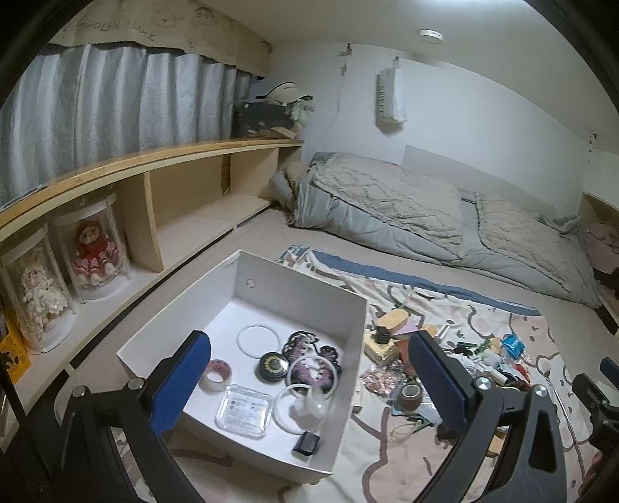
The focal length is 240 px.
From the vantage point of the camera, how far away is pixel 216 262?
0.616m

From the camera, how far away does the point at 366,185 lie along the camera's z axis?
2.892ft

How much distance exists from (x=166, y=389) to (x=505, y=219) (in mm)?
1252

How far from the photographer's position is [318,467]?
19.3cm

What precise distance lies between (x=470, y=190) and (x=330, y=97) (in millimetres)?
908

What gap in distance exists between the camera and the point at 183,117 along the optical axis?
2.225ft

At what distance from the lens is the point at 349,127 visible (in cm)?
110.1

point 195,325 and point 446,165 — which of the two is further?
point 446,165

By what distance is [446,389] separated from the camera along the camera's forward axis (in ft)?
0.224

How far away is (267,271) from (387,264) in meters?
0.488

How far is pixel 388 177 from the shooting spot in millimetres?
951

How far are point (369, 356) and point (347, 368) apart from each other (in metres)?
0.107

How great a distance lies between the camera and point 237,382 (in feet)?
1.065

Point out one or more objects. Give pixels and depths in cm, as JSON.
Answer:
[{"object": "white box", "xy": [306, 294], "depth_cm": 43.4}, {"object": "tape roll", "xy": [216, 374], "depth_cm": 32.2}]

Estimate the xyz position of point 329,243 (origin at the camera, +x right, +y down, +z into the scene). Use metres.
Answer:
(0.076, -0.076, 0.838)

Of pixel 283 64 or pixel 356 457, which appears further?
pixel 283 64

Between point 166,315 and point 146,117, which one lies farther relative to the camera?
point 146,117

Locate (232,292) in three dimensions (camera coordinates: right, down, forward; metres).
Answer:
(-0.154, 0.055, 0.468)
